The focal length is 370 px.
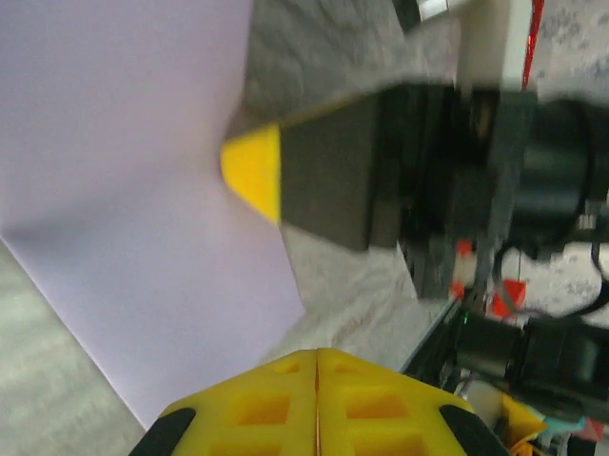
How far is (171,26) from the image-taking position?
0.135 m

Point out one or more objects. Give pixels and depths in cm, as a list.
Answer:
- sheet [124,190]: 13.1 cm

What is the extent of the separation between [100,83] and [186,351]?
0.358 feet

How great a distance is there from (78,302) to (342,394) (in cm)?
10.2

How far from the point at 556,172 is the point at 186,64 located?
0.138 metres

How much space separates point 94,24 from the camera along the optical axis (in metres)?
0.117

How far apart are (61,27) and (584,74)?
0.605m

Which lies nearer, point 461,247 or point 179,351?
point 461,247

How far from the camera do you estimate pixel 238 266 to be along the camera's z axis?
0.176 meters

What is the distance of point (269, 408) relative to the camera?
72 millimetres

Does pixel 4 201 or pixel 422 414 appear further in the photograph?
pixel 4 201

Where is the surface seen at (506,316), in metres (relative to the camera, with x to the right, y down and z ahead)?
(0.266, 0.119, 0.499)

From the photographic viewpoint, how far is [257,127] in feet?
0.566

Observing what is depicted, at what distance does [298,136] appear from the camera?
0.418 ft

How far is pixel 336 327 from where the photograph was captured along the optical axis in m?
0.246

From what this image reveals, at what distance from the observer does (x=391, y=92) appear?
0.119 m

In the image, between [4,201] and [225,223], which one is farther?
[225,223]

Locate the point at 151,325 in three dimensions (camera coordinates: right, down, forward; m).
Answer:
(-0.062, 0.038, 0.147)
